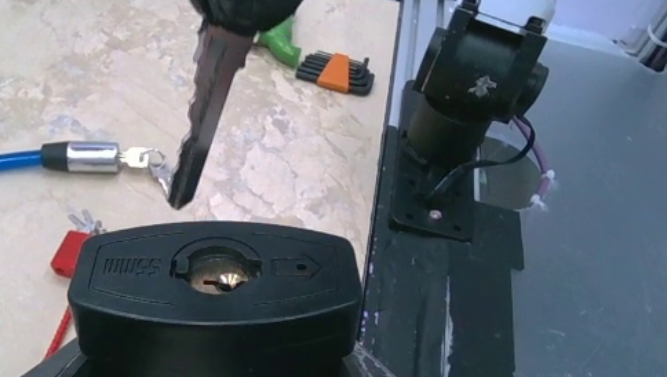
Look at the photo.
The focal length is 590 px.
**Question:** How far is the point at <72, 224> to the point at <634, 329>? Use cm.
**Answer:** Around 44.1 cm

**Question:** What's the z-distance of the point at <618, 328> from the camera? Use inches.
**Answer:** Around 18.8 in

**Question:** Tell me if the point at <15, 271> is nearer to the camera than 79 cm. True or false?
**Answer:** True

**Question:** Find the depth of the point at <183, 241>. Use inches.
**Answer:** Around 4.6 in

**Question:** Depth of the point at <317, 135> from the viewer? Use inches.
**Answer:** Around 22.2 in

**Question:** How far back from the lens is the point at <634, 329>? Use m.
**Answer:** Around 0.479 m

